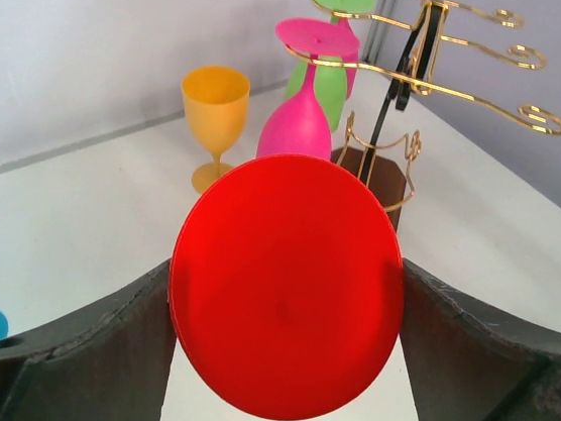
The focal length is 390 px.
front-most of the surface at (243, 407), the surface at (62, 233):
surface at (243, 407)
relative depth the surface at (502, 231) wrt the surface at (70, 273) (m):
0.124
the surface at (509, 124) range from camera (m):
0.731
the surface at (338, 391) camera depth (m):
0.122
